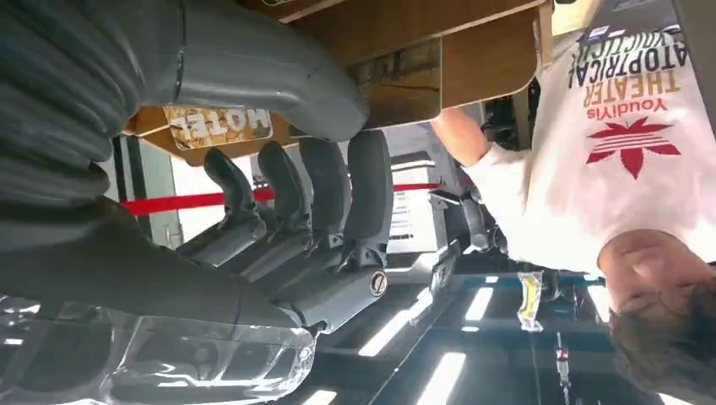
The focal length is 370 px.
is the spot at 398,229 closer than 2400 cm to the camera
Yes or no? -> yes
